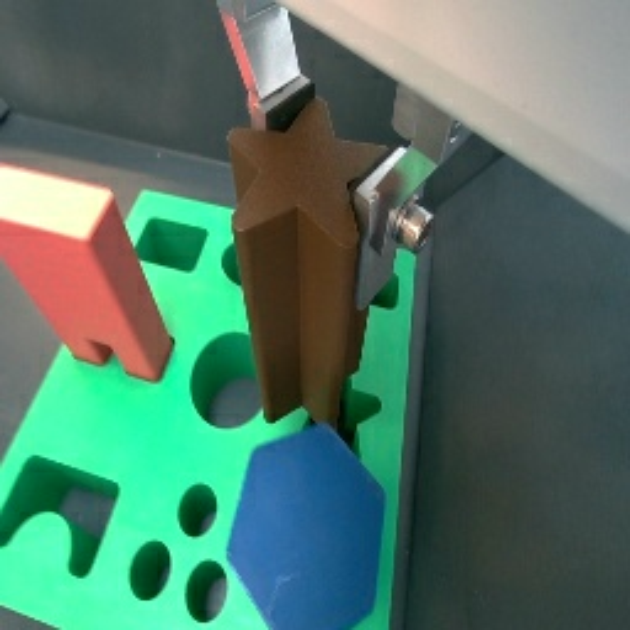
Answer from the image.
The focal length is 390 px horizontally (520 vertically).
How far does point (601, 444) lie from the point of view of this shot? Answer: roughly 19.1 centimeters
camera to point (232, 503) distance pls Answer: roughly 21.7 centimeters
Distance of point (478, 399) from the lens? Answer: roughly 25.4 centimeters
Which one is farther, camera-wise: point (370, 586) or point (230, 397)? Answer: point (230, 397)
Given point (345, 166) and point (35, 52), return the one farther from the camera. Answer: point (35, 52)
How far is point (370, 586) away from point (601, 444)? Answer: roughly 15.3 centimeters
